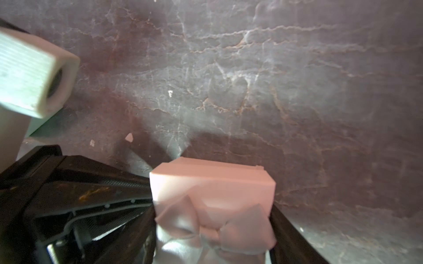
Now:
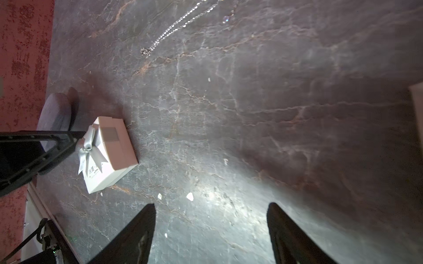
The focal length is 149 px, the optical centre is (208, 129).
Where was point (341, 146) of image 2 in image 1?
[276, 68]
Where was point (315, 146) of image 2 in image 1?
[255, 70]
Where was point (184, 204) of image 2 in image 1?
[122, 147]
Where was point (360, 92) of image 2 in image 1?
[295, 17]
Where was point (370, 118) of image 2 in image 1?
[300, 41]
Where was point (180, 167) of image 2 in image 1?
[117, 105]
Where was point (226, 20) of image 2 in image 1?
out of view
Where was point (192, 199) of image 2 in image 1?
[131, 140]
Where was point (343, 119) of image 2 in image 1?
[279, 43]
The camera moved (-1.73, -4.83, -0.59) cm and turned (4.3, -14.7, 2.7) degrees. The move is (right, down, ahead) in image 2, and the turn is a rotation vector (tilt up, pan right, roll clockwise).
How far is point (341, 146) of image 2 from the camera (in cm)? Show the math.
Same point in image 1: (276, 68)
Lens distortion: small, but non-square pixels can throw off triangulation
Depth by eye ≈ 10.4 cm
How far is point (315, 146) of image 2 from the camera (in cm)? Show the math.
Same point in image 1: (255, 70)
Lens distortion: small, but non-square pixels can throw off triangulation
Depth by eye ≈ 11.1 cm
